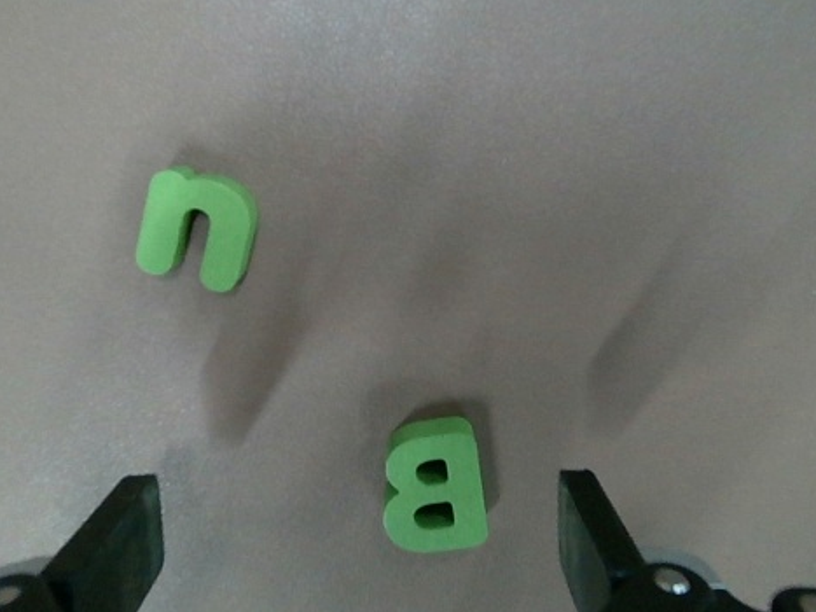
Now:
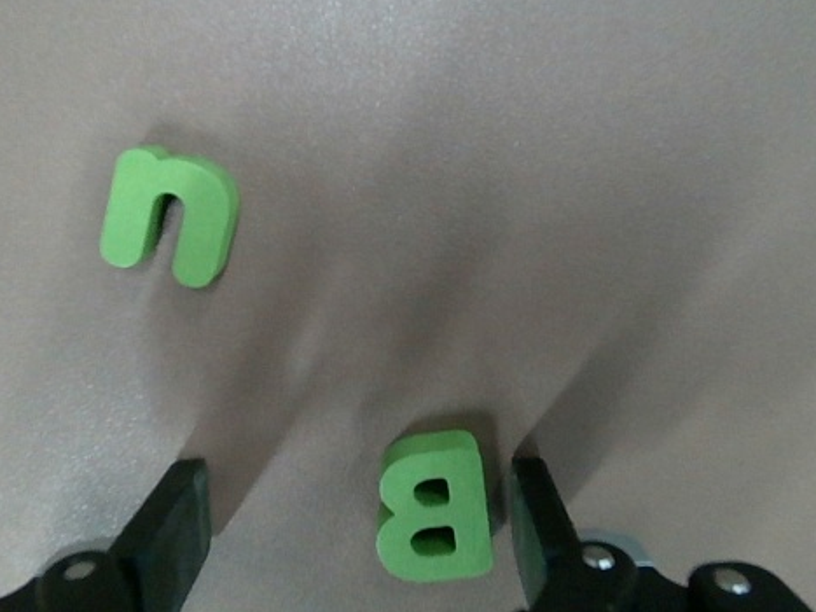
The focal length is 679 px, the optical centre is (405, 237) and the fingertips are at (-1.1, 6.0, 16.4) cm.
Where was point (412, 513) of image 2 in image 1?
[415, 491]
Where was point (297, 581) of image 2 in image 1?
[312, 554]
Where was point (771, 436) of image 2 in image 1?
[745, 415]
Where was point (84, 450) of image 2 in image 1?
[120, 438]
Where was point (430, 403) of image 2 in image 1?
[430, 392]
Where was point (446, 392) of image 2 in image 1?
[444, 383]
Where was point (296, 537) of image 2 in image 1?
[310, 514]
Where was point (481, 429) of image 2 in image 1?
[475, 415]
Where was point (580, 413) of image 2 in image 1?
[566, 400]
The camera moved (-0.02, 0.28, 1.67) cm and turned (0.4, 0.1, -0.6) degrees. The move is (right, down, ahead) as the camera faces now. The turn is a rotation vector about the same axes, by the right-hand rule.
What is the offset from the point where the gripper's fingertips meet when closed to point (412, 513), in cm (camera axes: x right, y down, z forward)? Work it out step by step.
In image 1: (415, 491)
Lens distortion: small
Corrected for the turn = (415, 491) rotated by (-0.4, -0.1, 0.6) degrees = (411, 496)
Shift in y = 496 - 513 = -17 px
Pixels from centre = 496 - 237 = 259 px
Depth = (focal length · move down - pixels from centre · move ahead) / shift = (679 · 0.28 - 259 · 1.67) / (-17) = (190.12 - 432.53) / (-17) = -242.41 / (-17) = 14.3 cm
Right of the camera = (x - centre x) · depth / focal length = (412 - 405) · 14.3 / 679 = 0.1 cm
Down from the camera = (y - centre y) · depth / focal length = (513 - 237) · 14.3 / 679 = 5.8 cm
From the fingertips = (right, down, depth) - fingertips = (0.1, 5.8, 14.3) - (-1.1, 6.0, 16.4) = (1.2, -0.2, -2.1) cm
If I closed now, would that point be between the fingertips? yes
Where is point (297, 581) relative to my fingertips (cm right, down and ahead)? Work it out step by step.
In image 1: (312, 554)
Lens distortion: small
Corrected for the turn = (312, 554) rotated by (-0.4, -0.1, 0.6) degrees = (307, 559)
Shift in y = 559 - 581 = -22 px
Pixels from centre = 559 - 237 = 322 px
Depth = (focal length · move down - pixels from centre · move ahead) / shift = (679 · 0.28 - 322 · 1.67) / (-22) = (190.12 - 537.74) / (-22) = -347.62 / (-22) = 15.8 cm
Right of the camera = (x - centre x) · depth / focal length = (297 - 405) · 15.8 / 679 = -2.5 cm
Down from the camera = (y - centre y) · depth / focal length = (581 - 237) · 15.8 / 679 = 8.0 cm
From the fingertips = (right, down, depth) - fingertips = (-2.5, 8.0, 15.8) - (-1.1, 6.0, 16.4) = (-1.4, 2.0, -0.6) cm
If I closed now, would that point be between the fingertips? no
